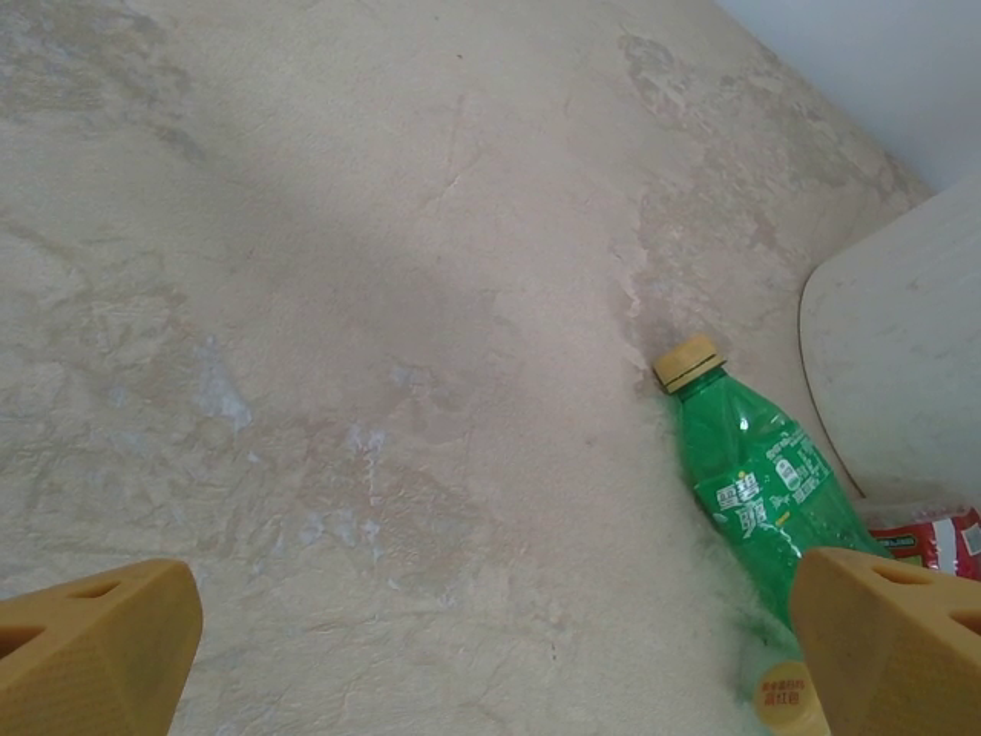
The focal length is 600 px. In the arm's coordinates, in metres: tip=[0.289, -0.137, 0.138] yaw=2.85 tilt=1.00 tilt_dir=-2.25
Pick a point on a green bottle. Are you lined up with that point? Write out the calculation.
Green bottle: pixel (768, 489)
Where the gripper would land, going straight down: (291, 611)
Error right in the image ≈ 0.190 m
Error up in the image ≈ 0.054 m
Image right, in the arm's axes = (cos(yaw), sin(yaw)) = (cos(2.85), sin(2.85)) = (-0.958, 0.287)
Image up, in the arm's axes = (-sin(yaw), cos(yaw)) = (-0.287, -0.958)
Move = error right × image right + error up × image up = 0.190 × (-0.958, 0.287) + 0.054 × (-0.287, -0.958) = (-0.198, 0.003) m
Goal = tip + move = (0.289, -0.137) + (-0.198, 0.003) = (0.091, -0.134) m
Distance to move = √((-0.198)² + 0.003²) = 0.198 m
Lined up (within 0.02 m)? 0.198 ≥ 0.02, so no
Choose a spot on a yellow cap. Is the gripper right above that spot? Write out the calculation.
Yellow cap: pixel (696, 356)
Where the gripper would land, going straight down: (291, 611)
Error right in the image ≈ 0.167 m
Error up in the image ≈ 0.118 m
Image right, in the arm's axes = (cos(yaw), sin(yaw)) = (cos(2.85), sin(2.85)) = (-0.958, 0.287)
Image up, in the arm's axes = (-sin(yaw), cos(yaw)) = (-0.287, -0.958)
Move = error right × image right + error up × image up = 0.167 × (-0.958, 0.287) + 0.118 × (-0.287, -0.958) = (-0.194, -0.065) m
Goal = tip + move = (0.289, -0.137) + (-0.194, -0.065) = (0.095, -0.202) m
Distance to move = √((-0.194)² + (-0.065)²) = 0.205 m
Lined up (within 0.02 m)? 0.205 ≥ 0.02, so no
